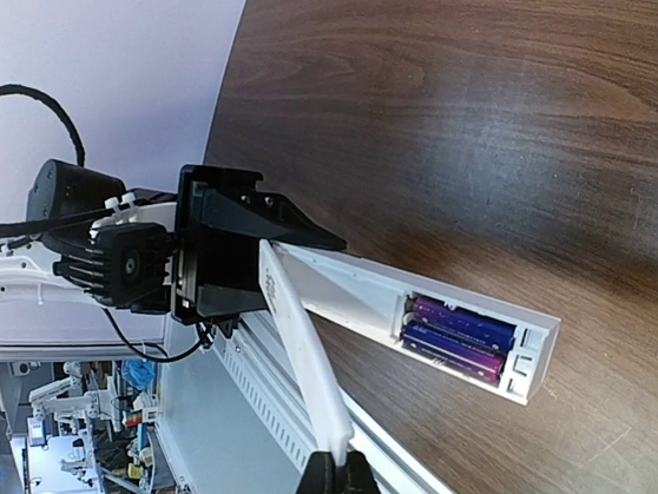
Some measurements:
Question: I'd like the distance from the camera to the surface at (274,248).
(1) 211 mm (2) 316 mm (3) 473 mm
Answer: 1

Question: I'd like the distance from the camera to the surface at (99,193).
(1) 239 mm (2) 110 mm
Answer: 1

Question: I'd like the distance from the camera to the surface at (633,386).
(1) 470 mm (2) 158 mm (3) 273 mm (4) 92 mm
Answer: 2

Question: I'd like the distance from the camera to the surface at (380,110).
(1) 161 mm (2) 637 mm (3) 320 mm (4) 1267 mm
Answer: 3

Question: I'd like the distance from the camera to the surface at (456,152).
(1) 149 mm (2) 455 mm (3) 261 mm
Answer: 3

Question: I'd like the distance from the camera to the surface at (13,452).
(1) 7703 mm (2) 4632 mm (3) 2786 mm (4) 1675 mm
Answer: 3

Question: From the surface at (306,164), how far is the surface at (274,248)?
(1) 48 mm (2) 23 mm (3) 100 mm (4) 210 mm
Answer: 4

